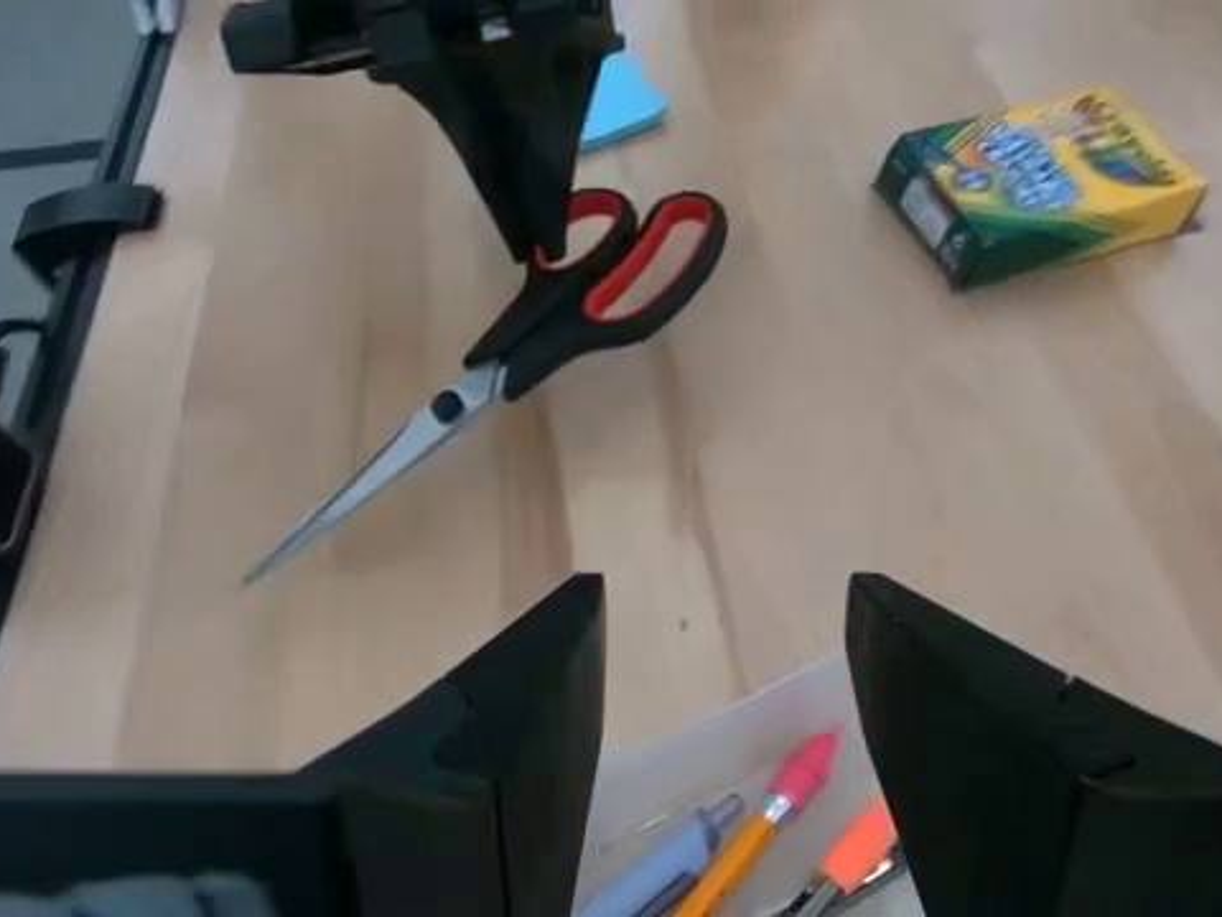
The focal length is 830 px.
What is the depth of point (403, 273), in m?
0.345
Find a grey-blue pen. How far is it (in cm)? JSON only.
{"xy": [683, 854], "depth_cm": 21.3}
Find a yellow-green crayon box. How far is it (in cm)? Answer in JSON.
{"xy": [1034, 187], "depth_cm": 32.6}
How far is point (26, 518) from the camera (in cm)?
27.6
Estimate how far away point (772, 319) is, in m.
0.326
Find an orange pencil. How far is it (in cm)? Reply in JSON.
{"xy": [803, 775], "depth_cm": 22.3}
